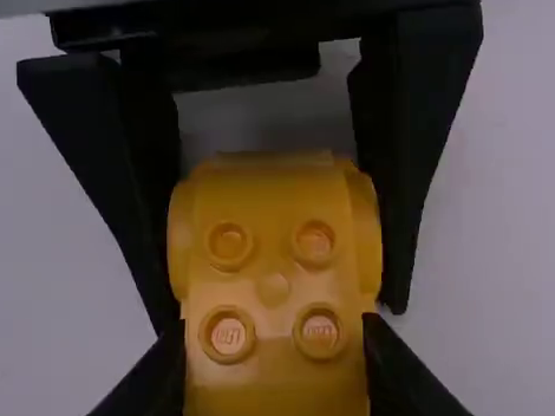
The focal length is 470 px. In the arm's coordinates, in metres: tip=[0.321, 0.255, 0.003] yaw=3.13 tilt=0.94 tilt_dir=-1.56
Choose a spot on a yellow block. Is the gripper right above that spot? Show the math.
Yellow block: at (274, 405)
Spot straight below the gripper: (282, 343)
Offset right in the image: about -0.002 m
Offset up in the image: about -0.012 m
Image right, in the arm's axes = (cos(yaw), sin(yaw)) = (cos(3.13), sin(3.13)) = (-1.000, 0.012)
Image up, in the arm's axes = (-sin(yaw), cos(yaw)) = (-0.012, -1.000)
Move = offset right * image right + offset up * image up = -0.002 * (-1.000, 0.012) + (-0.012) * (-0.012, -1.000) = (0.002, 0.012) m
New position = tip + move = (0.321, 0.255) + (0.002, 0.012) = (0.323, 0.267) m
Distance to move = sqrt(0.002^2 + 0.012^2) = 0.012 m
Lined up (within 0.02 m)? 0.012 < 0.02, so yes
